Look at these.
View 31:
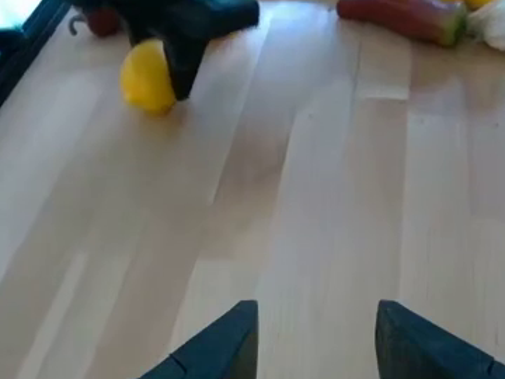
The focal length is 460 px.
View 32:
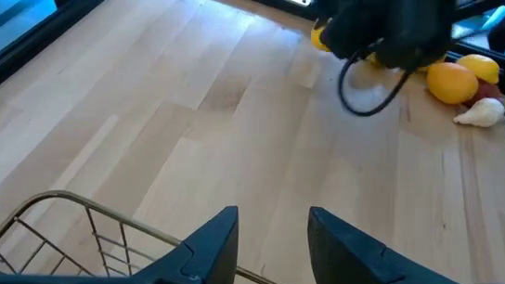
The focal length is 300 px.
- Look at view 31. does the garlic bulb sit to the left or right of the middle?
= right
